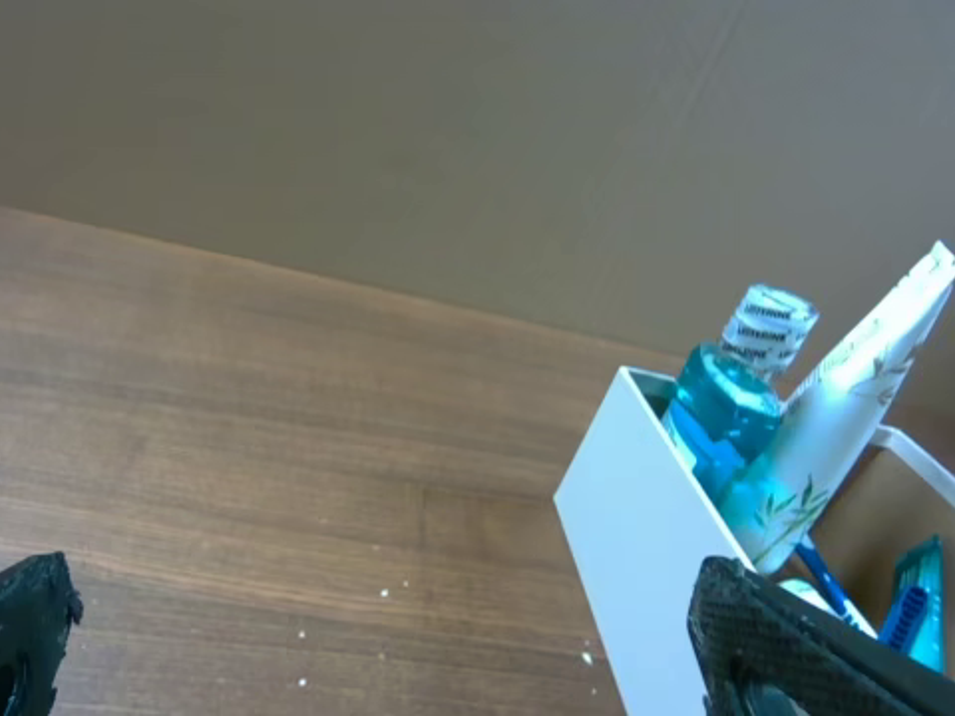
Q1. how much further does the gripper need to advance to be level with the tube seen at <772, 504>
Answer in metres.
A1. About 0.184 metres along the axis.

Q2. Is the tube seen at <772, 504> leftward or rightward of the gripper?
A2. Looks like right.

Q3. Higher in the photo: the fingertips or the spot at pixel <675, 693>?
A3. The fingertips are higher in the photo.

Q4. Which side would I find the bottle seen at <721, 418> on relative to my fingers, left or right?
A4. right

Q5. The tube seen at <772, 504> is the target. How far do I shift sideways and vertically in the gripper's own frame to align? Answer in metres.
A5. The sideways and vertical offset from the gripper's axis to the tube seen at <772, 504> is 0.194 metres to the right and 0.132 metres down.

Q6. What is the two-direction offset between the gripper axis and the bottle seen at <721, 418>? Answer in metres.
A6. Move 0.163 metres to the right and 0.089 metres down.

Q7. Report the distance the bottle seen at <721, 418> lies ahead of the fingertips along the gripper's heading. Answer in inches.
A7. About 7.7 inches along the axis.

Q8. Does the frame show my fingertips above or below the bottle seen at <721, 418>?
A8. The fingertips appear below the bottle seen at <721, 418> in the frame.

